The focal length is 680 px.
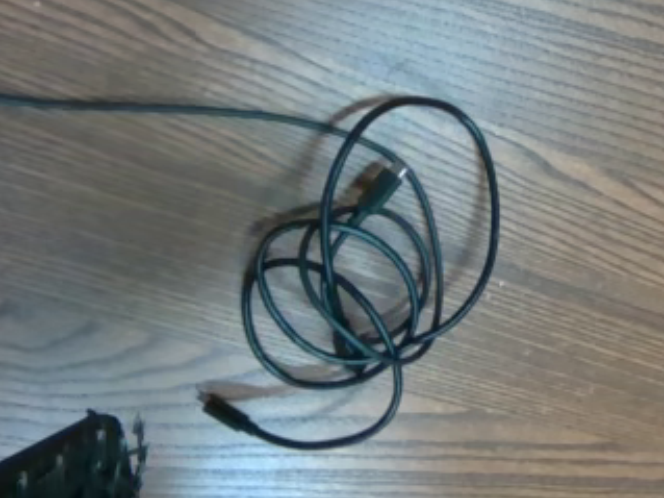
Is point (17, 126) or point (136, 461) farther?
point (136, 461)

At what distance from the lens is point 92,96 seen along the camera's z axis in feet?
1.128

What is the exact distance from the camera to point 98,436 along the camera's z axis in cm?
9.7

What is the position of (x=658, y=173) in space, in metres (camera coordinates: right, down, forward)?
(0.199, -0.045, 0.383)

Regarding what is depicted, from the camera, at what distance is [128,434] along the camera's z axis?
385 mm

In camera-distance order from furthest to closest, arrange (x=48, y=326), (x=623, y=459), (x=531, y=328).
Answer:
(x=623, y=459)
(x=531, y=328)
(x=48, y=326)

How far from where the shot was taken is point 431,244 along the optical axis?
0.377 metres

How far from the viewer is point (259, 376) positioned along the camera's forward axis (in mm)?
386

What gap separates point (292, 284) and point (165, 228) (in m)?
0.070

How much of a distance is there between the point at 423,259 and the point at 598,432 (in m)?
0.170

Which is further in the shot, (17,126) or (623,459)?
(623,459)

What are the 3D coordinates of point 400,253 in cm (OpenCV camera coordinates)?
(3.9, 0.2, 37.8)

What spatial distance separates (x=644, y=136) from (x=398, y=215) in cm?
15.7

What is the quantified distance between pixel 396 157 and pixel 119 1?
0.497 ft

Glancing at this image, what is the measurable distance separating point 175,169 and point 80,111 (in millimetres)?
50

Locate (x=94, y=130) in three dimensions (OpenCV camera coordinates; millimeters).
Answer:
(-110, -57, 348)

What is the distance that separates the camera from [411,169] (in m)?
0.367

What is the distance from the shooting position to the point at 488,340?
1.299 feet

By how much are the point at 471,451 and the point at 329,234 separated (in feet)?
0.551

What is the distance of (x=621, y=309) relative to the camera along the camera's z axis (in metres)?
0.401

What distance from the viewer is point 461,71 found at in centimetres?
35.8

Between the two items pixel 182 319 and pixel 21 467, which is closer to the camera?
pixel 21 467

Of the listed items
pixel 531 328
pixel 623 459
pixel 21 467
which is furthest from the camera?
pixel 623 459
